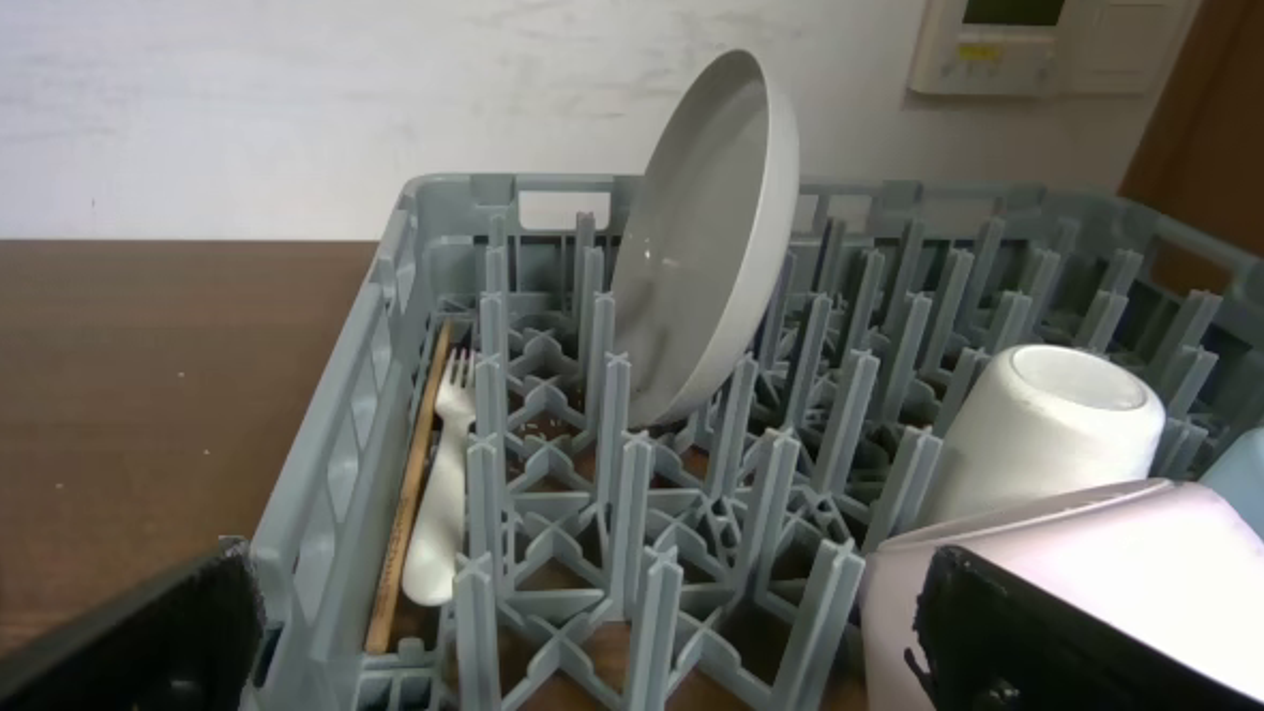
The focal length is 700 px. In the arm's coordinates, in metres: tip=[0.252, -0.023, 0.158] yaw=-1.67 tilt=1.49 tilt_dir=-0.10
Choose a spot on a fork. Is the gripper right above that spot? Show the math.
Fork: at (440, 525)
Going straight down, the gripper lands: below the picture
Error right in the picture ~ -0.059 m
Error up in the picture ~ 0.149 m
Picture right, in the arm's axes = (cos(yaw), sin(yaw)) = (cos(-1.67), sin(-1.67)) = (-0.099, -0.995)
Picture up, in the arm's axes = (-sin(yaw), cos(yaw)) = (0.995, -0.099)
Move = error right * picture right + error up * picture up = -0.059 * (-0.099, -0.995) + 0.149 * (0.995, -0.099) = (0.154, 0.044) m
Goal = tip + move = (0.252, -0.023) + (0.154, 0.044) = (0.406, 0.021) m
Length of the move = sqrt(0.154**2 + 0.044**2) = 0.160 m
Lined up (within 0.02 m)? 0.160 >= 0.02, so no
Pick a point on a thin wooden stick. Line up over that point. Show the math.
Thin wooden stick: at (388, 583)
Going straight down, the gripper lands: below the picture
Error right in the picture ~ -0.074 m
Error up in the picture ~ 0.120 m
Picture right, in the arm's axes = (cos(yaw), sin(yaw)) = (cos(-1.67), sin(-1.67)) = (-0.099, -0.995)
Picture up, in the arm's axes = (-sin(yaw), cos(yaw)) = (0.995, -0.099)
Move = error right * picture right + error up * picture up = -0.074 * (-0.099, -0.995) + 0.120 * (0.995, -0.099) = (0.127, 0.062) m
Goal = tip + move = (0.252, -0.023) + (0.127, 0.062) = (0.379, 0.039) m
Length of the move = sqrt(0.127**2 + 0.062**2) = 0.141 m
Already lined up (within 0.02 m)? 0.141 >= 0.02, so no
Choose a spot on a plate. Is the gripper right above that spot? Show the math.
Plate: at (708, 230)
Going straight down, the gripper lands: below the picture
Error right in the picture ~ 0.061 m
Error up in the picture ~ 0.274 m
Picture right, in the arm's axes = (cos(yaw), sin(yaw)) = (cos(-1.67), sin(-1.67)) = (-0.099, -0.995)
Picture up, in the arm's axes = (-sin(yaw), cos(yaw)) = (0.995, -0.099)
Move = error right * picture right + error up * picture up = 0.061 * (-0.099, -0.995) + 0.274 * (0.995, -0.099) = (0.267, -0.088) m
Goal = tip + move = (0.252, -0.023) + (0.267, -0.088) = (0.519, -0.111) m
Length of the move = sqrt(0.267**2 + (-0.088)**2) = 0.281 m
Lined up (within 0.02 m)? 0.281 >= 0.02, so no
